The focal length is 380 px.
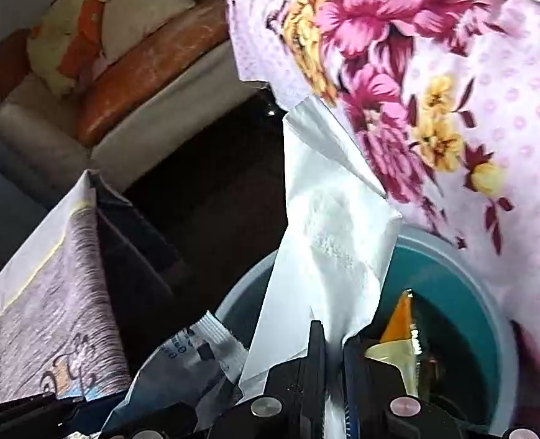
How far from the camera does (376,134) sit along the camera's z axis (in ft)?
0.91

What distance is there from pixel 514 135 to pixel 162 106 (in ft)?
3.65

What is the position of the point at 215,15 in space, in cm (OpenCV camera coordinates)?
(-19.7, -65.1, 110.1)

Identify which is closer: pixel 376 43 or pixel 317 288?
pixel 317 288

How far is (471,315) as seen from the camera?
0.24 metres

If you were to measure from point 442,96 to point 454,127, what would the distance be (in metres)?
0.02

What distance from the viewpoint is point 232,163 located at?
4.245ft

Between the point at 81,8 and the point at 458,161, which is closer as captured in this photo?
the point at 458,161

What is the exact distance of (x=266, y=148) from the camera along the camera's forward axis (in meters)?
1.26

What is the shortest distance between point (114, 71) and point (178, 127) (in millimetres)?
399

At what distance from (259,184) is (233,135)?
317 millimetres

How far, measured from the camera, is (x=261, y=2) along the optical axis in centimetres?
43.5

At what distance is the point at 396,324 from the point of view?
0.32 m

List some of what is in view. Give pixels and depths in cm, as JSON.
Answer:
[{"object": "wrapper", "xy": [190, 359], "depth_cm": 18.4}, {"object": "white tissue", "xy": [333, 235], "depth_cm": 12.6}]

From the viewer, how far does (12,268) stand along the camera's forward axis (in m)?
0.52

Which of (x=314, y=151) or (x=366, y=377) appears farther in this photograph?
(x=314, y=151)

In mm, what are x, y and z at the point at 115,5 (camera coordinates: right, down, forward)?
(-668, -873, 1314)

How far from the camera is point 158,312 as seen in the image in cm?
69.3
